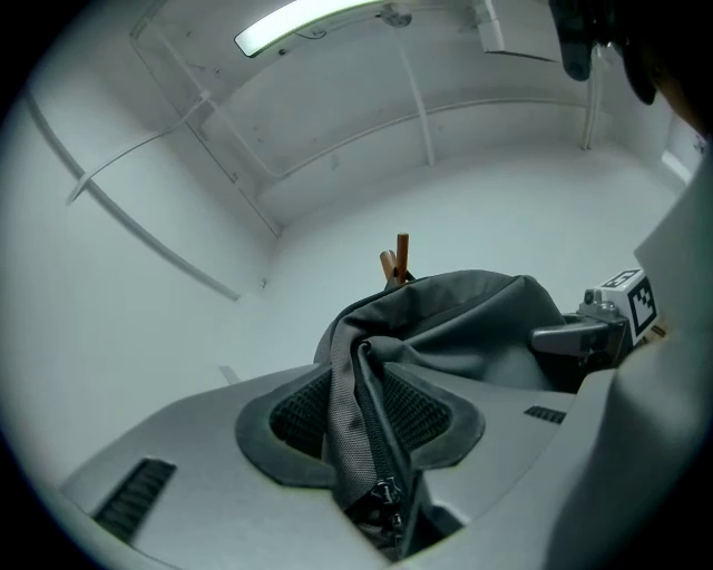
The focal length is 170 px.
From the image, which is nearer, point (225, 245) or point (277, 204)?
point (225, 245)

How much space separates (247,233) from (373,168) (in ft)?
4.088

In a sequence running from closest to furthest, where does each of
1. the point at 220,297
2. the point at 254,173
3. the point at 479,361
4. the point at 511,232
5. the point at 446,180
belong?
1. the point at 479,361
2. the point at 511,232
3. the point at 220,297
4. the point at 446,180
5. the point at 254,173

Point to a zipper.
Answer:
(384, 491)

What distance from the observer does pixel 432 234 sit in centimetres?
94.8

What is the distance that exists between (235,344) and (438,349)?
1.228 meters

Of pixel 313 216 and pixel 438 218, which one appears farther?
pixel 313 216

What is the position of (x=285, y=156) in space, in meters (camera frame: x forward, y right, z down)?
(1.278, -0.669, -1.190)

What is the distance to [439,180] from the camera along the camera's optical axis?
1156 mm

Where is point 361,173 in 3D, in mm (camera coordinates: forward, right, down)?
(1362, 35, -1004)

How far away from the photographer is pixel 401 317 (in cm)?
14.8

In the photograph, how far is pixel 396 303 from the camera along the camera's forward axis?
0.146 metres

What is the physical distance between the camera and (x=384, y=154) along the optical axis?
1239mm

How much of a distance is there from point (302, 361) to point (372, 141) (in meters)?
1.695

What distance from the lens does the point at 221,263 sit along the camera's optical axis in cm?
97.9

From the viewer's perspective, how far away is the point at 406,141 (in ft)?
3.787

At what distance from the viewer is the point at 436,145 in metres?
1.207

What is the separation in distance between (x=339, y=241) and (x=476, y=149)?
5.463 feet
